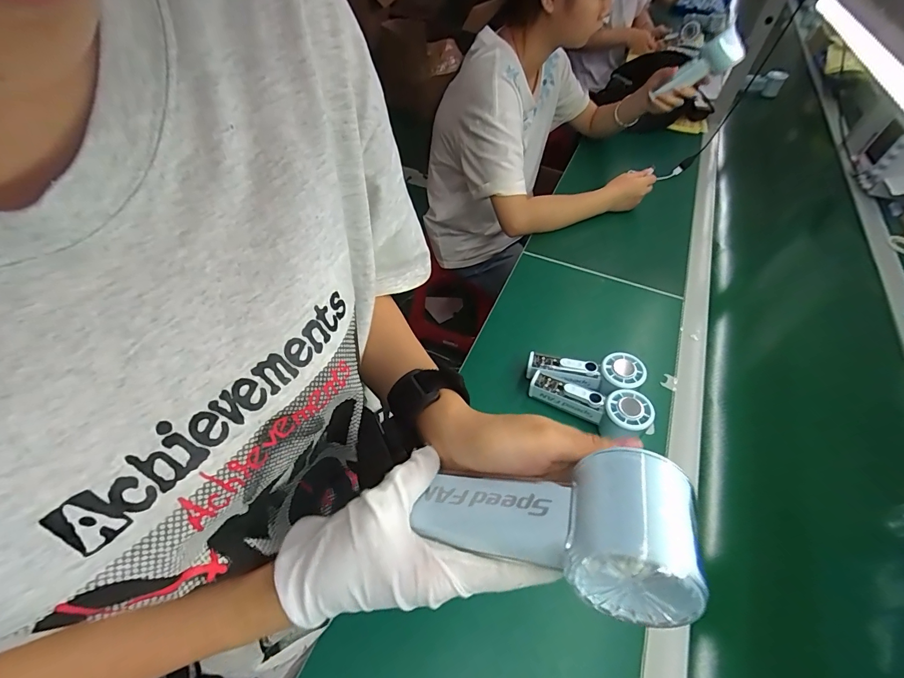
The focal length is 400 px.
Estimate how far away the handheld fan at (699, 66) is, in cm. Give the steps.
Opposite edges: (652, 99), (739, 36)
Actual size ≈ 20.1 cm
Size in the image = √((739 − 652)² + (99 − 36)²) = 107 px
Depth = focal length × actual size ÷ size in the image = 400 × 20.1 ÷ 107 = 75.1 cm
